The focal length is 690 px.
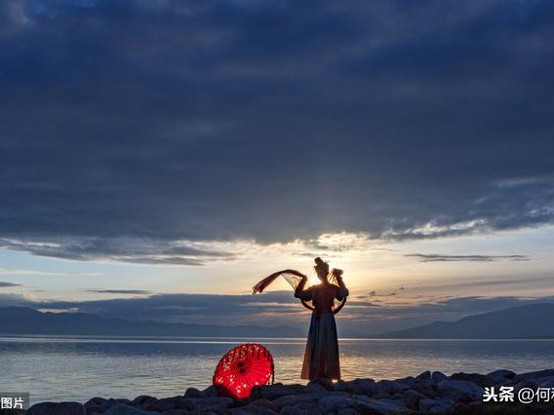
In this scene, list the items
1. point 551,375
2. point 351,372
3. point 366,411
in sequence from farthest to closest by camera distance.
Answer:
point 351,372
point 551,375
point 366,411

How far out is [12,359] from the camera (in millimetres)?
63205

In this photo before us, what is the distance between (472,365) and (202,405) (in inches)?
2034

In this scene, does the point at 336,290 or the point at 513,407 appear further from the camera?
the point at 336,290

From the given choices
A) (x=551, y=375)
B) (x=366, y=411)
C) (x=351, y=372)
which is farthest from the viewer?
(x=351, y=372)

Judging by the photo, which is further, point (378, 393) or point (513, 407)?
point (378, 393)

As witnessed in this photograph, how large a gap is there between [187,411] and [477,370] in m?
41.9

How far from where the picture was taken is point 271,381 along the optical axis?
53.9 feet

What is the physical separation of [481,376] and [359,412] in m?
7.15

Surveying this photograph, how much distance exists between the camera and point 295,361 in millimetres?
68482

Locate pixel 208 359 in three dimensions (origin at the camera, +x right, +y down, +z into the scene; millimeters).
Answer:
(-7230, 16082, 72246)

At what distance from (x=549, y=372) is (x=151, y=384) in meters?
25.3

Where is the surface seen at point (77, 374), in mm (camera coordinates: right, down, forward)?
(-13150, 11046, 45360)

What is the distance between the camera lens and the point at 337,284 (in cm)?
1735

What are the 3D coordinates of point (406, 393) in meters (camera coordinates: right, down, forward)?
(2.89, 4.15, 15.29)

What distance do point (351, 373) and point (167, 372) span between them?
1323 cm

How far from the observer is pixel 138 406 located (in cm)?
1500

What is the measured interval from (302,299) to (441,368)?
42.6 metres

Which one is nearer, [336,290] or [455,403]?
[455,403]

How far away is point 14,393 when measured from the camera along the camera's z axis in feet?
109

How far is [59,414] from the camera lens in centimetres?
1188

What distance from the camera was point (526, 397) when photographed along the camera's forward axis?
14088 millimetres

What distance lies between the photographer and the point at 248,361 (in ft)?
51.7
